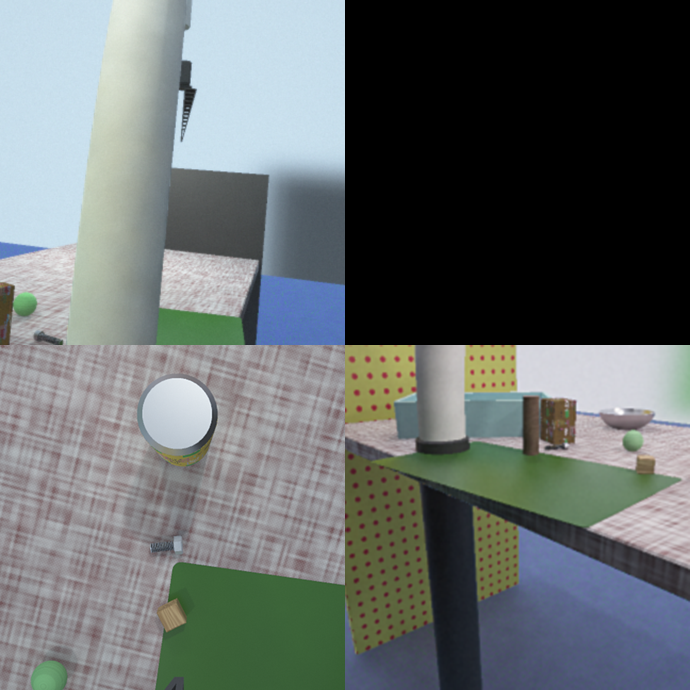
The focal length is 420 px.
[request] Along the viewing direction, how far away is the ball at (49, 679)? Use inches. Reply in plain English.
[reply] Somewhere near 15.6 in.
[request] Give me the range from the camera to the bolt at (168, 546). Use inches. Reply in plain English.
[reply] Its depth is about 15.8 in.
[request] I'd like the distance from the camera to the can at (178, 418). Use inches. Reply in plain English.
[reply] I'd estimate 10.7 in.
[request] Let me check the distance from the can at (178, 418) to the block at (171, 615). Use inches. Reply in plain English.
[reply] Somewhere around 7.8 in.
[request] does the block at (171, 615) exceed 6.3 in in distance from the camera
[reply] yes
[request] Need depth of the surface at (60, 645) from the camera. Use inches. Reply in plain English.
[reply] 16.8 in from the camera.
